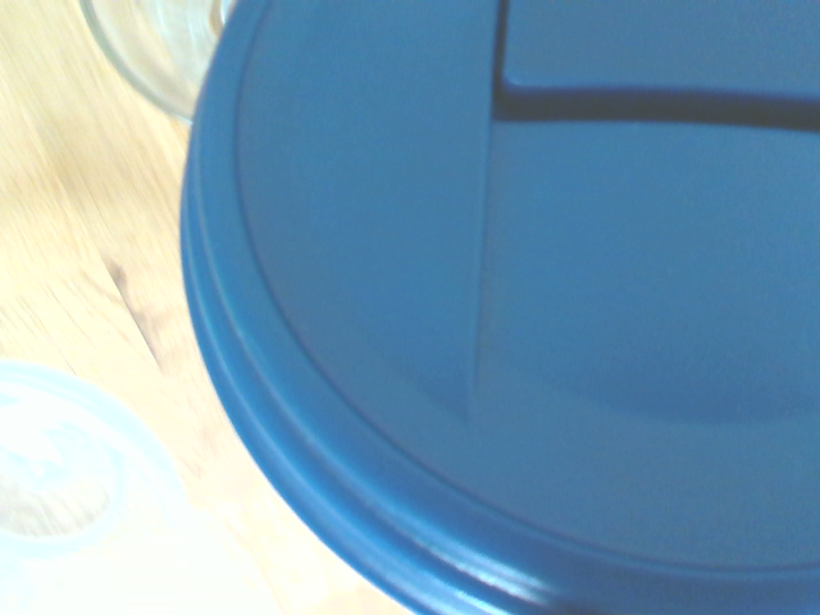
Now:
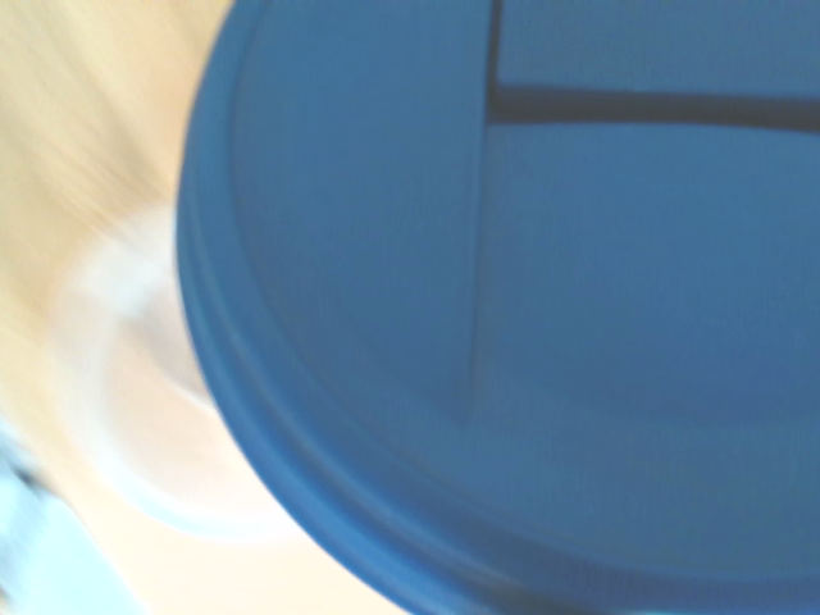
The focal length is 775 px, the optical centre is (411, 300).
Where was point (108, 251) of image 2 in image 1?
out of view
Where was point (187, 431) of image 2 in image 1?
[37, 565]
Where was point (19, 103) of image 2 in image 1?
out of view
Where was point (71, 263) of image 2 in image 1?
out of view
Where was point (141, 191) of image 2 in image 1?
out of view
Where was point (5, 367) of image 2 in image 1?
out of view
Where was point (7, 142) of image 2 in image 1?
out of view
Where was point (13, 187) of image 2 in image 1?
out of view
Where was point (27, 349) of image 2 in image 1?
out of view
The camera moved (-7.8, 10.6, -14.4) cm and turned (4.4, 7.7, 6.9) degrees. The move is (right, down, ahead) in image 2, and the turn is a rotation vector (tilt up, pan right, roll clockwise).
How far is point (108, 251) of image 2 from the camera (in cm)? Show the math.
Same point in image 1: out of view, so can't triangulate
Depth ≈ 46.4 cm
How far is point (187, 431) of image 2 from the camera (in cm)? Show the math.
Same point in image 1: (37, 565)
Lens distortion: small
With the camera's turn undone = (37, 565) rotated by (-4.4, -7.7, -6.9) degrees = (-73, 713)
Shift in y = 713 - 431 = 282 px
Pixels from centre = 713 - 300 = 413 px
Depth = (focal length * move down - pixels from centre * move ahead) / shift = (775 * 10.6 - 413 * (-14.4)) / 282 = (8215 - (-5947.2)) / 282 = 14162.2 / 282 = 50.2 cm
